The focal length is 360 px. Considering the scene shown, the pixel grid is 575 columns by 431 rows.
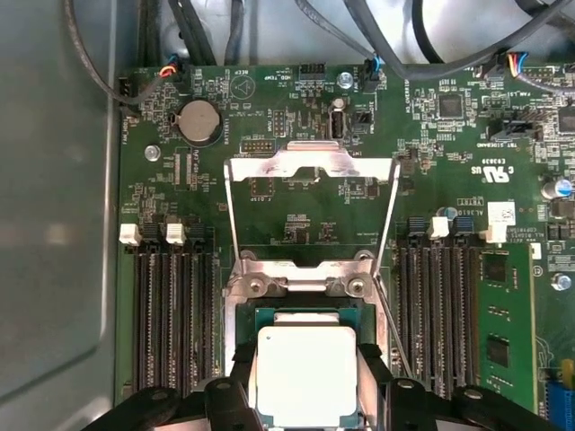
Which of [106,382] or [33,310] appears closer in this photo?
[33,310]

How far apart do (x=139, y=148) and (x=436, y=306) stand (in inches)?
6.31

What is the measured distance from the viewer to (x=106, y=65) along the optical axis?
16.5 centimetres

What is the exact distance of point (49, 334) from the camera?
0.127 m

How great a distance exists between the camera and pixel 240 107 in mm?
175

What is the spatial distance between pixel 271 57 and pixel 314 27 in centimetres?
2.8

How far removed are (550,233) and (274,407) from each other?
0.497 feet

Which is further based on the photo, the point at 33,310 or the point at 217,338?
the point at 217,338

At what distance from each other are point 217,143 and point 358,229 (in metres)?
0.080

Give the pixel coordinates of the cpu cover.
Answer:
(310, 163)

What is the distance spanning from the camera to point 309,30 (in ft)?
0.628

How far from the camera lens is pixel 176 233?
0.502 ft

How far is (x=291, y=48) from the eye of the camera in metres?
0.191

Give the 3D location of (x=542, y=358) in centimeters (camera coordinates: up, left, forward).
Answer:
(-6.5, -12.0, 16.5)

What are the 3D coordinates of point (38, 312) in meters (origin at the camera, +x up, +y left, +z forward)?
(-0.032, 0.085, 0.121)

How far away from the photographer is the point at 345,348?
15.3 centimetres

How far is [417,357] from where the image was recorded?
16.4 centimetres

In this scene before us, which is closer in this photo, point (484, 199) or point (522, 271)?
point (522, 271)
